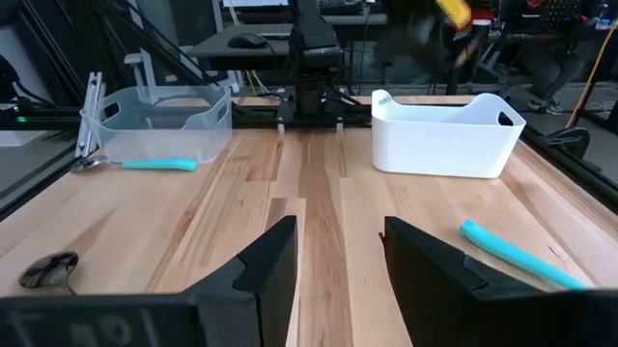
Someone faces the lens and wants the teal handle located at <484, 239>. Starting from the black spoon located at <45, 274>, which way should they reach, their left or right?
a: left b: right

a: left

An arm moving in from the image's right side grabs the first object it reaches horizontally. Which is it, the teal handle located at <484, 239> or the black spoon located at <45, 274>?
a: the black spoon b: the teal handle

b: the teal handle

